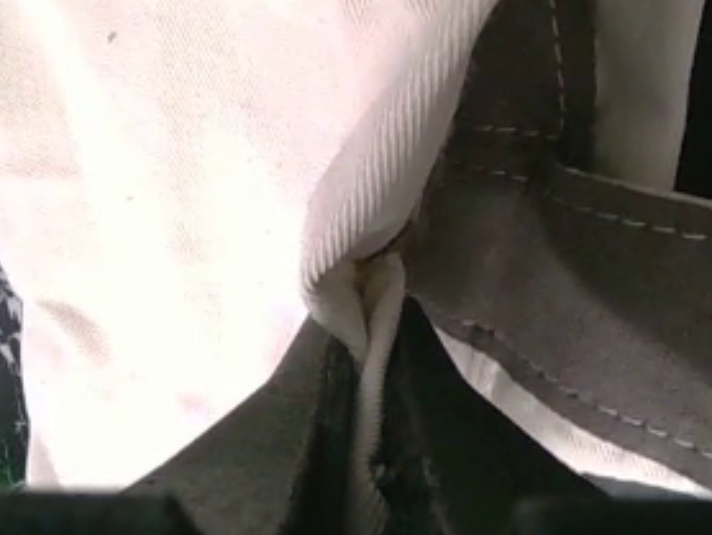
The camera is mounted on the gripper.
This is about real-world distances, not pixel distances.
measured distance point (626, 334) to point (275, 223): 58 mm.
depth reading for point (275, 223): 163 mm.
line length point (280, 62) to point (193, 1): 17 mm.
